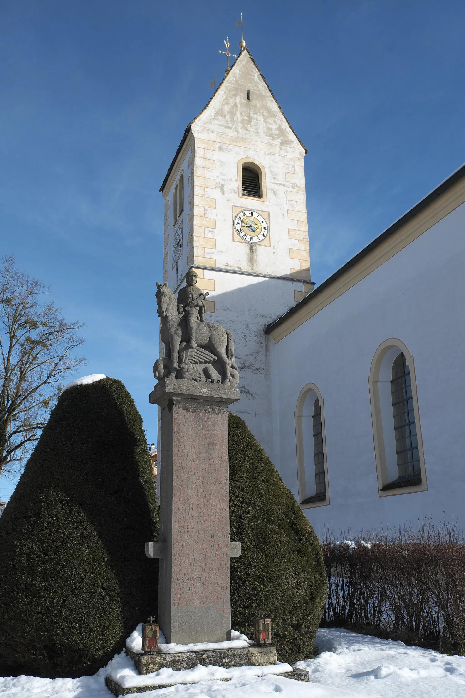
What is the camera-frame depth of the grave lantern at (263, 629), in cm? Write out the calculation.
Edges: (262, 617), (263, 645)
Physical size parallel to the image plane: about 29.0 cm
Size in pixels = sqrt((263 - 262)^2 + (645 - 617)^2) = 28 px
Focal length: about 600 px
Distance from the camera = focal length * physical size / size in pixels = 600 * 29.0 / 28 = 621.4 cm
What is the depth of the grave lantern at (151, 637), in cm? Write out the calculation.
Edges: (151, 616), (149, 653)
Physical size parallel to the image plane: about 35.0 cm
Size in pixels = sqrt((151 - 149)^2 + (653 - 616)^2) = 37 px
Distance from the camera = focal length * physical size / size in pixels = 600 * 35.0 / 37 = 567.6 cm
